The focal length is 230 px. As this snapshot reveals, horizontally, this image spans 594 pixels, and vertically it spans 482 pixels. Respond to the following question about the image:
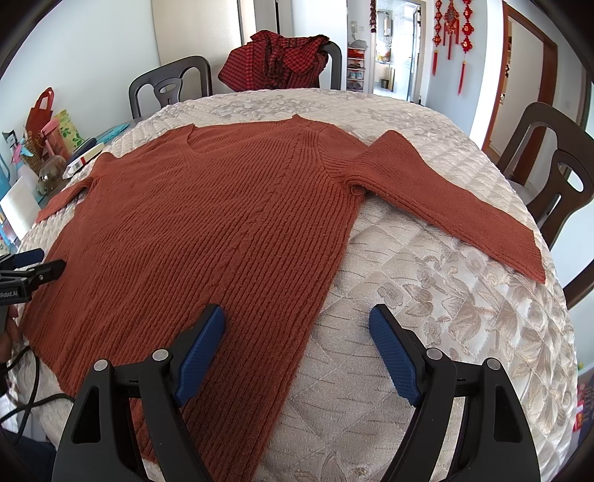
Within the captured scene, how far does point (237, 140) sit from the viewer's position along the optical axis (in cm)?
25.2

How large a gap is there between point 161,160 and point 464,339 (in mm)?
338

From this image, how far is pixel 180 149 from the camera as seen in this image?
251 millimetres

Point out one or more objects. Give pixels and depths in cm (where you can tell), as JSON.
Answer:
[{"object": "sweater", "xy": [208, 230], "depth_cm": 14.6}, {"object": "black cable", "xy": [33, 393]}]

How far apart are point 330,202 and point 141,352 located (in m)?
0.154

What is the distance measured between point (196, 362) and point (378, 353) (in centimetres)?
8.0

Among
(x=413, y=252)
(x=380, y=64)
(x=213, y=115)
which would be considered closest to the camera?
(x=413, y=252)

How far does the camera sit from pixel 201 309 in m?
0.112

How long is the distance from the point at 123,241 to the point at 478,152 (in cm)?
47.1

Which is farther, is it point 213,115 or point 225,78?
point 225,78

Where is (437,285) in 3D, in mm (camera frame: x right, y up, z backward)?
(88, -21, -119)

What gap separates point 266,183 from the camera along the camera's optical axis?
0.587 feet

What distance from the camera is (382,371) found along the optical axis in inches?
3.48

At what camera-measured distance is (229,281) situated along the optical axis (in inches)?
4.83

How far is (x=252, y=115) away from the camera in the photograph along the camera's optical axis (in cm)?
32.9

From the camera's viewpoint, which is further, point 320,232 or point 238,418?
point 320,232

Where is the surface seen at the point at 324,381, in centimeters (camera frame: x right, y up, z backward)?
(1.3, -5.7, -8.8)

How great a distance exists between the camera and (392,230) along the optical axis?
151 mm
